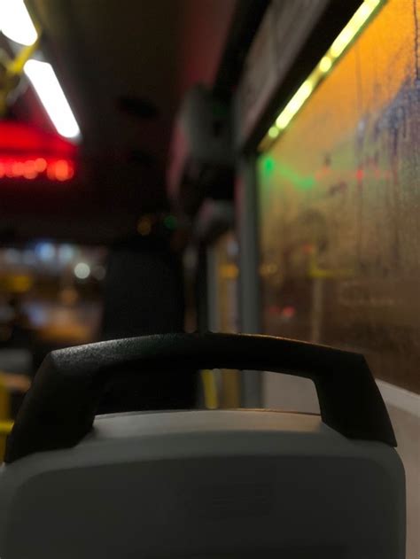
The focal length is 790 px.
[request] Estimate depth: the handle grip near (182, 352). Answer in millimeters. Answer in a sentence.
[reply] From the lens, the handle grip near (182, 352) is about 759 mm away.
